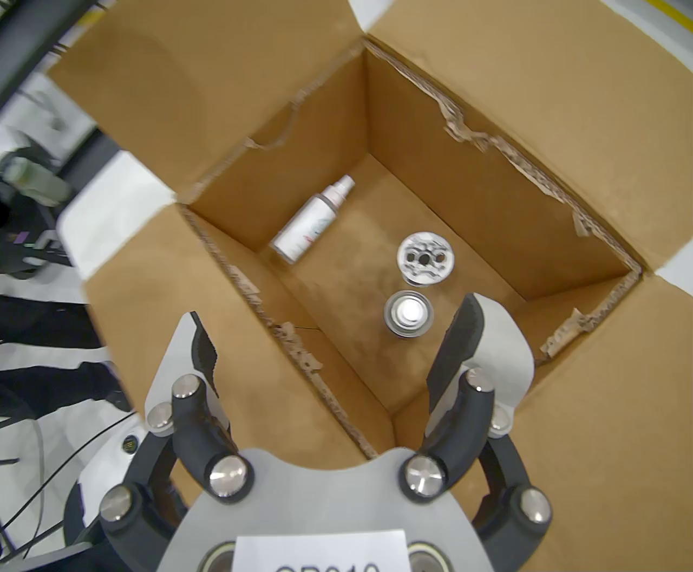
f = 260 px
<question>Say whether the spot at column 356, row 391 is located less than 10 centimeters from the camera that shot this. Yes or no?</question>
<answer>No</answer>
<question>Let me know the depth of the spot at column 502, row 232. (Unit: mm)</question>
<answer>Roughly 254 millimeters.</answer>
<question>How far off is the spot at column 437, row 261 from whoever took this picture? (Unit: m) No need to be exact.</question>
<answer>0.29 meters, roughly.</answer>
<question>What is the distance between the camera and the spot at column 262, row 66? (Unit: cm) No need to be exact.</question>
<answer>Around 21 centimeters.</answer>
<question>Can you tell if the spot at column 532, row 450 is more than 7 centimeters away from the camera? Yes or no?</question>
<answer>Yes</answer>
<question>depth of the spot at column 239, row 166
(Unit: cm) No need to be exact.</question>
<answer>It's 25 centimeters away.</answer>
